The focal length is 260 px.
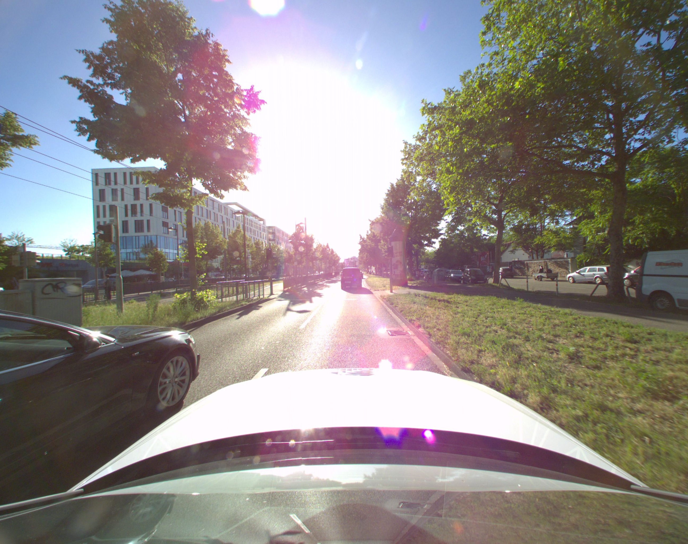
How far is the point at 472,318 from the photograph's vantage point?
22.6ft

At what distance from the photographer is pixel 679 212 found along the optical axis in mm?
19418

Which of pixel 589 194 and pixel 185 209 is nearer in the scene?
pixel 185 209

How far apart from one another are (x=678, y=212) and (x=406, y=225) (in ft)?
62.7

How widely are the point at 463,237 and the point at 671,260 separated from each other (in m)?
48.8

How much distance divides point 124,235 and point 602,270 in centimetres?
7754

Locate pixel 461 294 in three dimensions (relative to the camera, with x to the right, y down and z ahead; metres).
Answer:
(5.58, 1.18, 12.70)

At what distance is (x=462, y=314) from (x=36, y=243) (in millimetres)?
88278

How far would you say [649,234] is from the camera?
17.3 m

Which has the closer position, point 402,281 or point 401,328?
point 401,328

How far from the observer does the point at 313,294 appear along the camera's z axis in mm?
17916

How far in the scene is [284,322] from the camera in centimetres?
820

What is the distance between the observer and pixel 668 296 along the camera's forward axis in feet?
24.7

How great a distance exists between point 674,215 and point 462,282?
14522 mm

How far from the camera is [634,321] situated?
19.8ft

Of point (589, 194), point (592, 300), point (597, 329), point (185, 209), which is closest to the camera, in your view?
point (597, 329)

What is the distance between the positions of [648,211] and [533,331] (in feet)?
81.9

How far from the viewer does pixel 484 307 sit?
8.52 meters

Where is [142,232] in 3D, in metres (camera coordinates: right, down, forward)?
(-44.48, -8.05, 55.58)

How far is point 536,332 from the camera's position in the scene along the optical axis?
5349 millimetres

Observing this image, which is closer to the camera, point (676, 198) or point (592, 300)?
point (592, 300)

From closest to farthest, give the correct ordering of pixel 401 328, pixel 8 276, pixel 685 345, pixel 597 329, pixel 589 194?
pixel 685 345 < pixel 597 329 < pixel 401 328 < pixel 589 194 < pixel 8 276

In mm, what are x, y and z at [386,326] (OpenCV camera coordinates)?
(1080, 1588, 7450)
